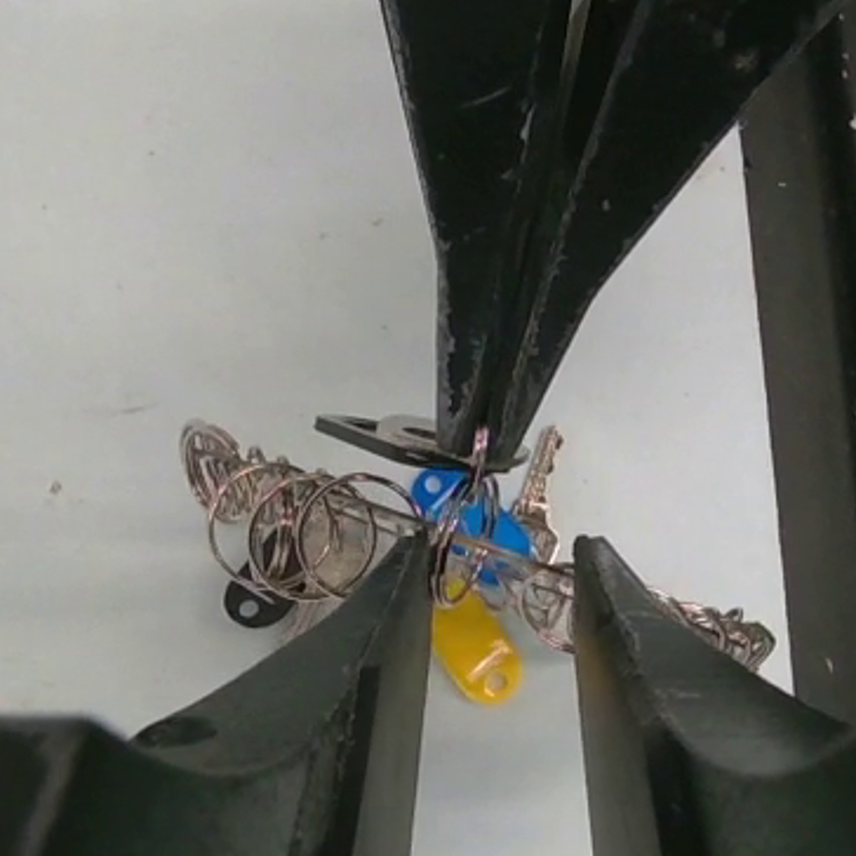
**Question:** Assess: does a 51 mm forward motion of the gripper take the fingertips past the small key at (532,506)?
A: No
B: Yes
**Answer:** A

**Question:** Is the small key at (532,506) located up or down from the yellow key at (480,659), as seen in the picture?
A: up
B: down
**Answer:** A

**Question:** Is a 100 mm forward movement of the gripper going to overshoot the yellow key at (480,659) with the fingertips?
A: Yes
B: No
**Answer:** A

